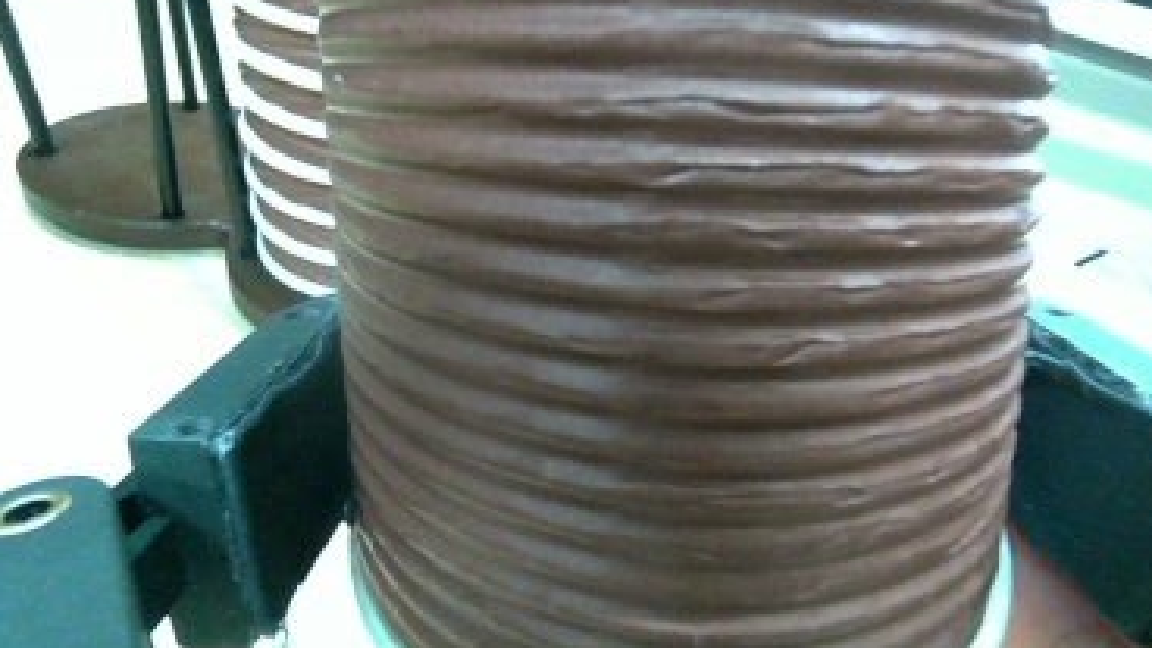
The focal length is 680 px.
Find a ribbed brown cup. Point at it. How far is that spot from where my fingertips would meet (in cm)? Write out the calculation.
Where the fingertips would meet: at (662, 324), depth ~ 11.2 cm
Ribbed brown cup: at (684, 270), depth ~ 5.0 cm
Ahead = object depth - fingertip depth = 5.0 - 11.2 = -6.2 cm
Right of the fingertips ~ -0.3 cm
Down from the fingertips ~ -0.8 cm
Total distance = sqrt(ahead**2 + right**2 + down**2) = sqrt((-6.2)**2 + (-0.3)**2 + (-0.8)**2) = 6.3 cm
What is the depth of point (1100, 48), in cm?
125.3
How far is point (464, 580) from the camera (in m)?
0.060
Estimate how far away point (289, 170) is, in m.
0.197
